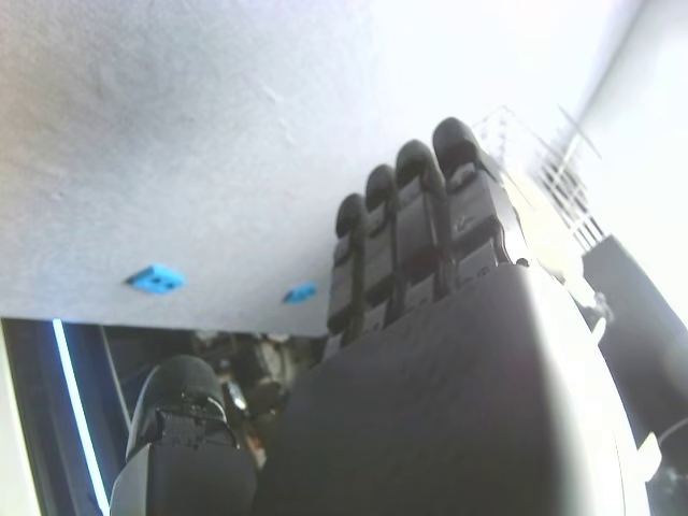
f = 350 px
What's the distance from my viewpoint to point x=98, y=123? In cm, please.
17.9 cm.
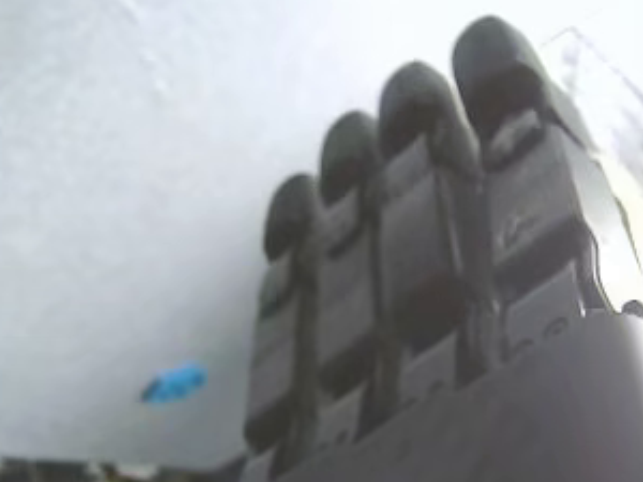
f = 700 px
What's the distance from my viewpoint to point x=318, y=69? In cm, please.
31.4 cm.
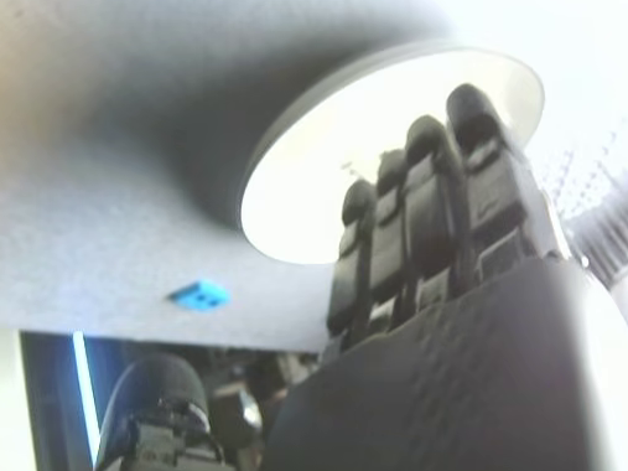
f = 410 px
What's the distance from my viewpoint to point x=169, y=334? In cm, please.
40.0 cm.
